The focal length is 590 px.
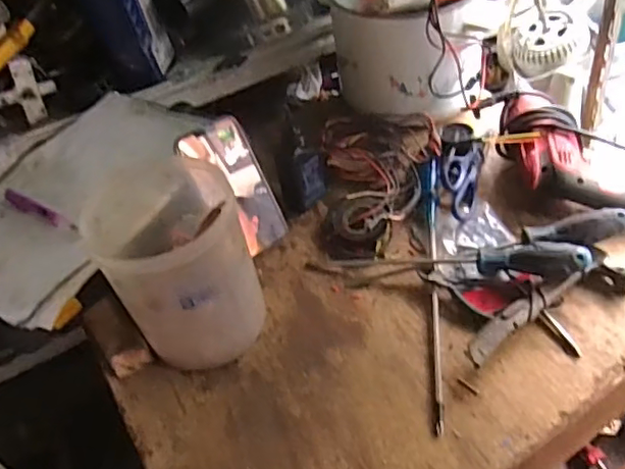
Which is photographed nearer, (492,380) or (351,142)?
(492,380)

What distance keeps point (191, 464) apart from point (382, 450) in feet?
0.576

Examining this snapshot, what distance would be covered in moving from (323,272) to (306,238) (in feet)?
0.202

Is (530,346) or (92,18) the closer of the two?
(530,346)

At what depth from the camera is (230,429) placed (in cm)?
57.0

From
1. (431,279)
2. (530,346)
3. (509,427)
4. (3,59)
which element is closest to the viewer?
(509,427)

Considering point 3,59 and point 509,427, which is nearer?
point 509,427

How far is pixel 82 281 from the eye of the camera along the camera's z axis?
0.612m

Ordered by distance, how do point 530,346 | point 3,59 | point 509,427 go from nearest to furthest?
point 509,427, point 530,346, point 3,59

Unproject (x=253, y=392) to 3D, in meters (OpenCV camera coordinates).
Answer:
(-0.057, 0.157, 0.596)

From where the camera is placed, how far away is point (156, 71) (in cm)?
85.3

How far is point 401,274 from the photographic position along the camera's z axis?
0.665m

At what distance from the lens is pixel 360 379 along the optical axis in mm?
585

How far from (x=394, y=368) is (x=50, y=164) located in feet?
1.626

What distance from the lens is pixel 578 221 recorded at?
60.9 cm

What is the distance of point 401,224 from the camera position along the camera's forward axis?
723 millimetres

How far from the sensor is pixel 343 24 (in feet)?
2.621

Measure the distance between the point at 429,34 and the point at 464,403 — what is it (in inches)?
17.11

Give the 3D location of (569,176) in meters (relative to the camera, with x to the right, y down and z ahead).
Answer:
(0.299, -0.067, 0.665)

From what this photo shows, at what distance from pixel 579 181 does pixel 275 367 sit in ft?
1.318

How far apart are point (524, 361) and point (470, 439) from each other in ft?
0.326

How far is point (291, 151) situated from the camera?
0.706 metres

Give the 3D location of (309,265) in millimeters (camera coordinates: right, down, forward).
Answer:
(-2, 37, 703)
